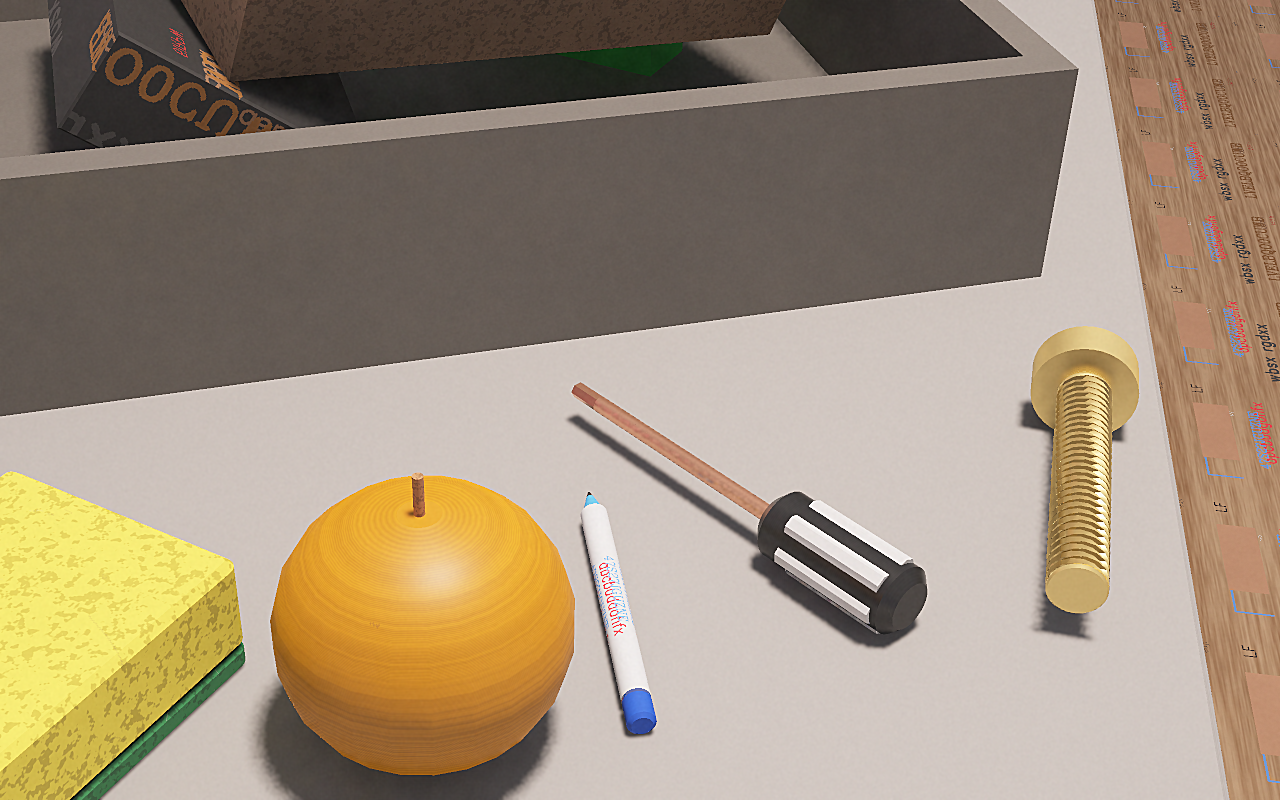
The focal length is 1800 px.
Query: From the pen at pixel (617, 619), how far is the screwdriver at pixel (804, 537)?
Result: about 5.2 cm
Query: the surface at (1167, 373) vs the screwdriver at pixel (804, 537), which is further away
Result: the surface at (1167, 373)
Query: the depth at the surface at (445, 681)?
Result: about 37.2 cm
